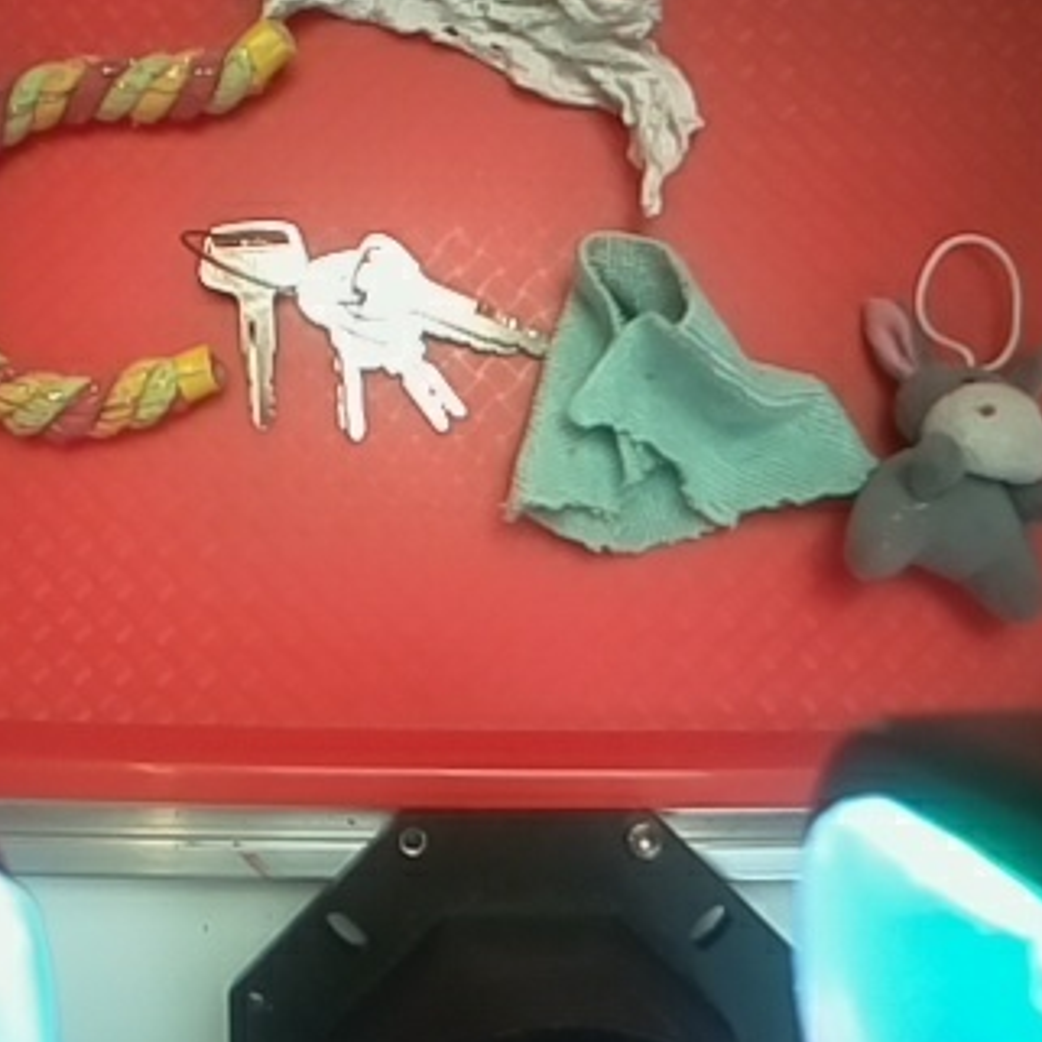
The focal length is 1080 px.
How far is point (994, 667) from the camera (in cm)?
28.9
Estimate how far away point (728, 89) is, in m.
0.304
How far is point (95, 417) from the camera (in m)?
0.283
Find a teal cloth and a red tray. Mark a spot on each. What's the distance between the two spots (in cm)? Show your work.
Teal cloth: pixel (676, 407), depth: about 27.6 cm
Red tray: pixel (446, 680), depth: about 28.9 cm
Gap in the image plane: about 9.3 cm
Depth gap = 28.9 - 27.6 = 1.3 cm
Total distance = sqrt(gap in the image plane^2 + depth gap^2) = sqrt(9.3^2 + 1.3^2) = 9.4 cm
